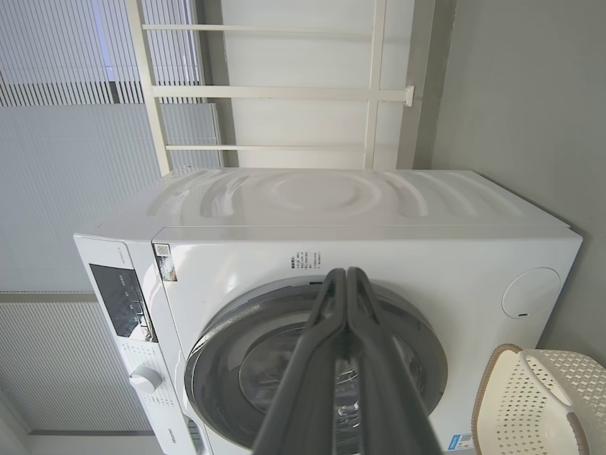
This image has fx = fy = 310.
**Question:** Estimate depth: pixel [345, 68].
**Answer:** 102.4 cm.

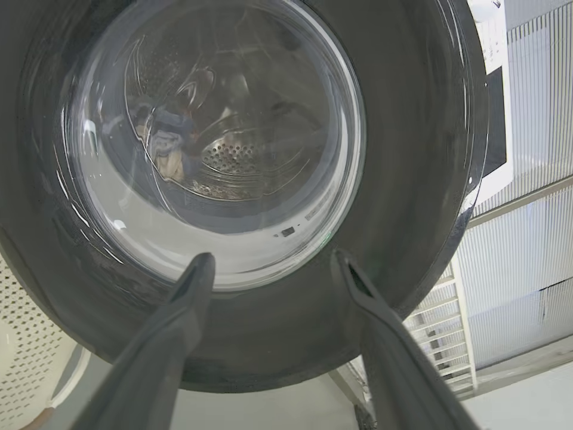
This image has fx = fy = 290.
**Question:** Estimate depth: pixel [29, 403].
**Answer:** 33.0 cm.

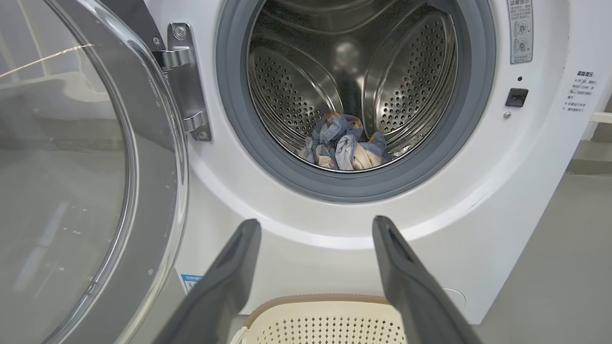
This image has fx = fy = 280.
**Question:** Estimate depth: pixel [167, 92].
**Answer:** 19.2 cm.

